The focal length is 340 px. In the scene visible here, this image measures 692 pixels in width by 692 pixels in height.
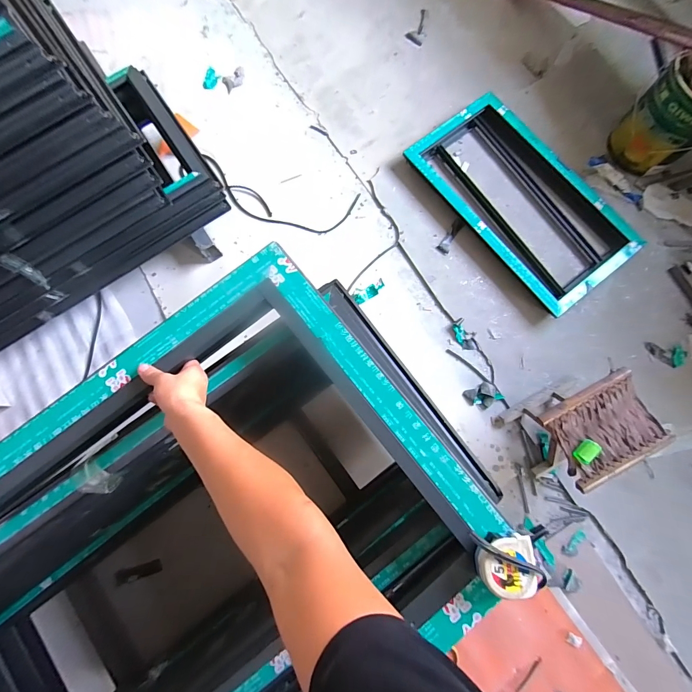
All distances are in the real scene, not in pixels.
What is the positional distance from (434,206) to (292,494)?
1.393 meters

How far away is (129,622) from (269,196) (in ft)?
5.213

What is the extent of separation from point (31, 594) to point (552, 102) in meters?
2.613

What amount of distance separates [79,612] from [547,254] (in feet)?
7.002

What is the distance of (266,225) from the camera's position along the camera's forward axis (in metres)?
1.400

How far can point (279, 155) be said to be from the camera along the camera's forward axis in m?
1.454

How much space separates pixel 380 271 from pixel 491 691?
57.97 inches

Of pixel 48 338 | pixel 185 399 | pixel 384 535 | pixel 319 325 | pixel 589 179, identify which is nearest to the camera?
pixel 185 399

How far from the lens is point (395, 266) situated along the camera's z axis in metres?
1.373

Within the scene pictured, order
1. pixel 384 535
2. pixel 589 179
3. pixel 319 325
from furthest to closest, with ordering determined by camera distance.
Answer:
pixel 589 179
pixel 384 535
pixel 319 325

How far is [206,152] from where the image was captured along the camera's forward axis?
4.702 ft

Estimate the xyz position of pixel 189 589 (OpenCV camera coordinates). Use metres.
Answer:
(-0.510, 0.794, 1.098)

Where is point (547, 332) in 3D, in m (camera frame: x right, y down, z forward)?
(0.799, -0.054, 1.337)

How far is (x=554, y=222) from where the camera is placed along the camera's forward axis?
1.394 metres

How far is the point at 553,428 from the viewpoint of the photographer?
99.1 centimetres

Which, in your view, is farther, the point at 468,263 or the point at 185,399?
the point at 468,263

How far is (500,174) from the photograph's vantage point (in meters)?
1.460

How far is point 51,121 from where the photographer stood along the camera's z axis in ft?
2.495

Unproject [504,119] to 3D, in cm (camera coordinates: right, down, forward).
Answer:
(67.6, -96.6, 144.0)

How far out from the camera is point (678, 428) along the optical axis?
1266 mm

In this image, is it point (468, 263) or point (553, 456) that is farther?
point (468, 263)

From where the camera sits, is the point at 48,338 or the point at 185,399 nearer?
the point at 185,399

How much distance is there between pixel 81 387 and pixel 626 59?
2.522m
